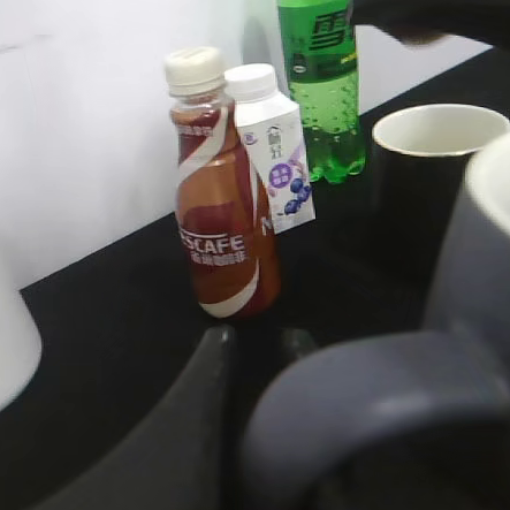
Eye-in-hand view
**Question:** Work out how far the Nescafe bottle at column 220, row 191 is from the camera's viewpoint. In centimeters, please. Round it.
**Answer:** ~32 centimeters.

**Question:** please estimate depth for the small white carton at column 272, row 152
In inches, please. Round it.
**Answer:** ~16 inches.

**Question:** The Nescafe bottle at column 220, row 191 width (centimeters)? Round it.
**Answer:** ~5 centimeters.

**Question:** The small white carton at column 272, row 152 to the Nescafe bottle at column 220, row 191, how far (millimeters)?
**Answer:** ~106 millimeters.

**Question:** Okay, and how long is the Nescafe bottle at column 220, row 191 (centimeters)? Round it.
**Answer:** ~16 centimeters.

